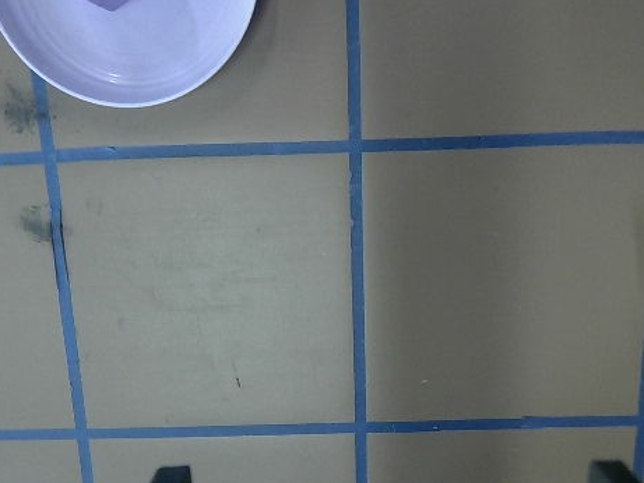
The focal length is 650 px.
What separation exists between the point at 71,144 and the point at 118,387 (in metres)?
0.206

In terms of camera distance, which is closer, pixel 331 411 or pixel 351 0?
pixel 351 0

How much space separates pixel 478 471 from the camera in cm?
55.9

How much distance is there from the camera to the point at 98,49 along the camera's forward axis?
0.491 meters

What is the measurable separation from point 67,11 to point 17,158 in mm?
121

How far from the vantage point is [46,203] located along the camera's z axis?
52.3cm

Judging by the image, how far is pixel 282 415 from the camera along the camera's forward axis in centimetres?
55.5

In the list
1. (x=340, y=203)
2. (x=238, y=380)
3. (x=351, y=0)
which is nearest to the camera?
(x=351, y=0)

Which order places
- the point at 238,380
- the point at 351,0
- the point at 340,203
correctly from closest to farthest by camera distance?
1. the point at 351,0
2. the point at 340,203
3. the point at 238,380

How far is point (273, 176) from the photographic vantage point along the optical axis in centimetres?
51.2

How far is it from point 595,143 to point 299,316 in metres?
0.272

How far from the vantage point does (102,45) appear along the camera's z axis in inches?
19.30

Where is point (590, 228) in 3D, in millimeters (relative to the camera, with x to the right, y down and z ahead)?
(214, -11, 511)

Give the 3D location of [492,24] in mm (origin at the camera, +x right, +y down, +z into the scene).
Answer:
(128, -163, 481)

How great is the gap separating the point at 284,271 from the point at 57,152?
0.201 meters

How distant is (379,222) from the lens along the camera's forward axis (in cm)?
51.7

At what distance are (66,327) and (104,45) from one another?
0.232 m

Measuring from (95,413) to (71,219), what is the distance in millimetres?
170

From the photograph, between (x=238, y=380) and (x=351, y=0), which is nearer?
(x=351, y=0)

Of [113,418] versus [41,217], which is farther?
[113,418]

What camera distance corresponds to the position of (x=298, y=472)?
1.854 feet

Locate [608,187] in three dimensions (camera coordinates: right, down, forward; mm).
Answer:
(226, -42, 504)

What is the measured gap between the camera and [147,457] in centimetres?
56.7
